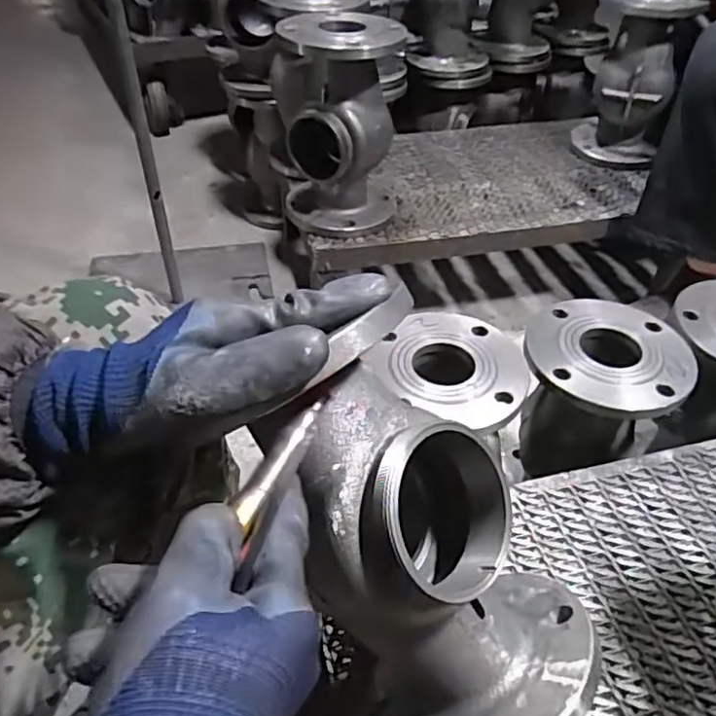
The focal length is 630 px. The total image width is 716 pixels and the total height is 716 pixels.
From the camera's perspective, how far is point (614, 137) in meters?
1.17

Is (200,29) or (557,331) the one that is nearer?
(557,331)

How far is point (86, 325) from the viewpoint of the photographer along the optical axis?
361mm

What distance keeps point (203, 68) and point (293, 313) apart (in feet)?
4.79

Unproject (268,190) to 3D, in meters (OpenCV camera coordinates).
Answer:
(-0.195, -0.368, 1.380)

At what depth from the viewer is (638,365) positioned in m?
0.65

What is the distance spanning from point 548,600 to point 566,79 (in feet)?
4.55

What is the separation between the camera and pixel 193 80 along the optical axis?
1.59 meters

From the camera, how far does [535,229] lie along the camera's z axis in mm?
1008

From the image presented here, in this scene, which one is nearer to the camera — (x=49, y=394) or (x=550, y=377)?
(x=49, y=394)

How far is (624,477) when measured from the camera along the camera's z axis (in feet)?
2.10

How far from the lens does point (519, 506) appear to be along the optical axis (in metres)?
0.62

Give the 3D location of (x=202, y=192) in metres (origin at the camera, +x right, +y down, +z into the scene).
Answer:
(-0.366, -0.392, 1.489)

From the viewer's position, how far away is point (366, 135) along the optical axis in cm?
88.3

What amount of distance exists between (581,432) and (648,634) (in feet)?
0.70

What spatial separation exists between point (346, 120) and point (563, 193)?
1.437 feet

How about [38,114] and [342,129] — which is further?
[38,114]

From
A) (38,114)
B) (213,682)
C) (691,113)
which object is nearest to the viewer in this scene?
(213,682)

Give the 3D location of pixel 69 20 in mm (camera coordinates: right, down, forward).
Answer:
(-1071, -1251, 2349)

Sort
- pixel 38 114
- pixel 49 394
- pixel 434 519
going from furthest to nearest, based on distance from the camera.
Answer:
pixel 38 114
pixel 434 519
pixel 49 394

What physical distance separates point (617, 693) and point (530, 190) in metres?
0.83

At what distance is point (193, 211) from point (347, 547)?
1.21 metres

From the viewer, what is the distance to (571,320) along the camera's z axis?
2.304ft
